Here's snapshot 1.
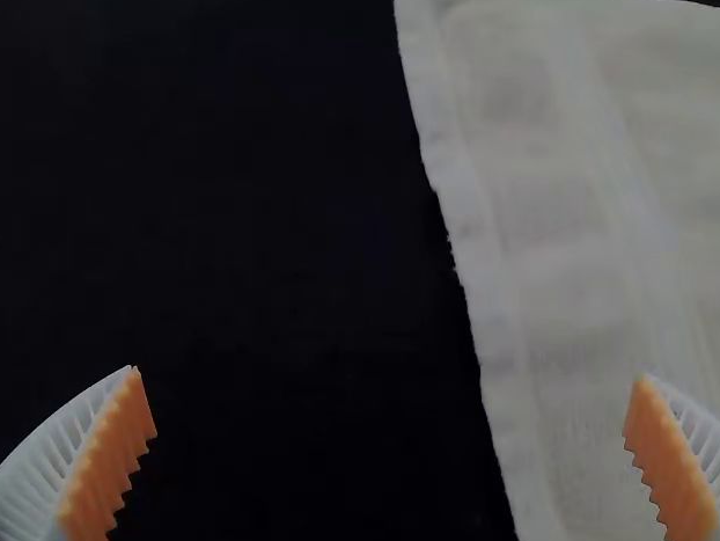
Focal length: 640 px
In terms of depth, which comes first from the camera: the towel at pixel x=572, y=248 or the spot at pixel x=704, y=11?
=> The nearer one is the towel at pixel x=572, y=248.
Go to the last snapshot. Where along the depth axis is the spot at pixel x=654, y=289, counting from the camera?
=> The camera is 21.3 cm from the spot at pixel x=654, y=289.
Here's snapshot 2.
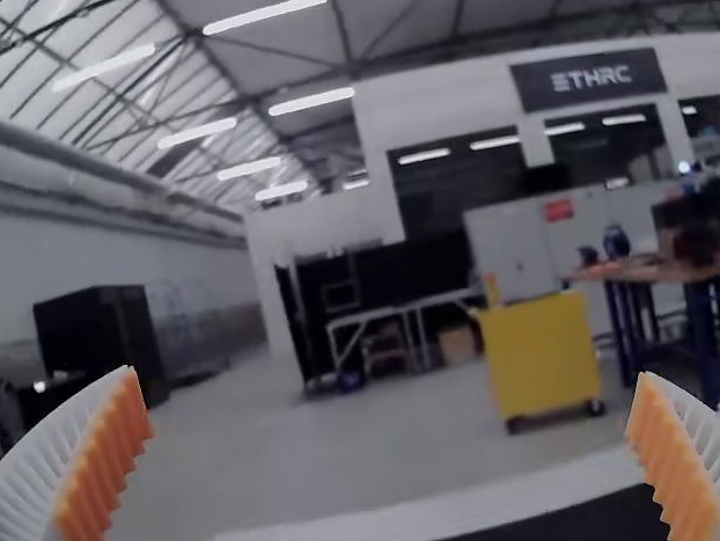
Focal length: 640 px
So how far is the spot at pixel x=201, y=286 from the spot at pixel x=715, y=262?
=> Around 704.3 cm.
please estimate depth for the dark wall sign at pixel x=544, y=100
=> About 609.7 cm.
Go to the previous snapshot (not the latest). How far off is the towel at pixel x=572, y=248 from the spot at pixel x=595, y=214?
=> About 2.0 cm apart.
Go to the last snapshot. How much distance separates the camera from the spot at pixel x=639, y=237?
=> Approximately 521.1 cm.
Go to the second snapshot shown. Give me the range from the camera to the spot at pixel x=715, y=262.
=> The spot at pixel x=715, y=262 sits about 280.0 cm away.
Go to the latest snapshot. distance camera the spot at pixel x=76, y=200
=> Maybe 700.6 cm.
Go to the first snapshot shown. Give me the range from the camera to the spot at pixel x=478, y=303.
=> Its depth is about 21.3 cm.
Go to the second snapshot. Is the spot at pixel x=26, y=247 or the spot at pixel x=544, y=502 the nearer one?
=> It looks like the spot at pixel x=544, y=502 is nearer.
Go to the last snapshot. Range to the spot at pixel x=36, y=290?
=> It's roughly 633.2 cm from the lens.
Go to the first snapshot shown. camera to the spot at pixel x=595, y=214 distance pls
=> It's 22.9 cm away.
